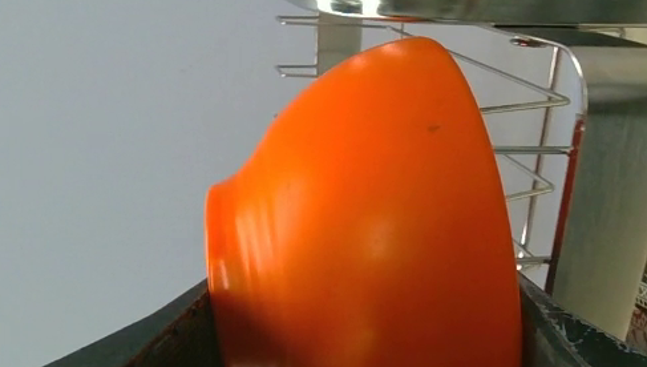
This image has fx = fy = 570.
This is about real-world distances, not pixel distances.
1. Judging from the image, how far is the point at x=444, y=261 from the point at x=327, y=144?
Around 0.03m
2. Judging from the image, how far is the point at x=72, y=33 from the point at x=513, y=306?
Around 0.54m
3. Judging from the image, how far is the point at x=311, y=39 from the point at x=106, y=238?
Around 0.28m
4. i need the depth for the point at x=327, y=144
Around 0.12m
